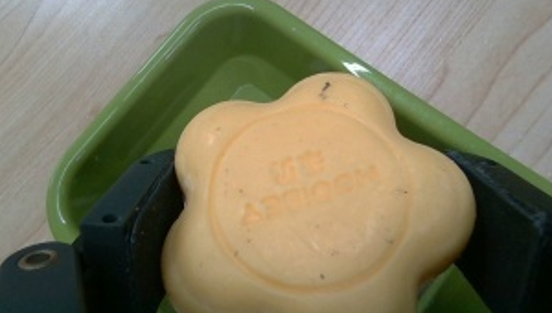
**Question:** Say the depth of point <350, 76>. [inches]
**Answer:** Roughly 3in.

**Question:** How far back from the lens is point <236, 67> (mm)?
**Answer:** It's roughly 118mm from the lens.

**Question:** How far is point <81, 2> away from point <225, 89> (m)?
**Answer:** It comes to 0.09m.

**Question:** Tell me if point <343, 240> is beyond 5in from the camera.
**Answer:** no

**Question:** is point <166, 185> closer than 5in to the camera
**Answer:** yes

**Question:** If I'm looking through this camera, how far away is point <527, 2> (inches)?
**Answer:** Close to 6in.

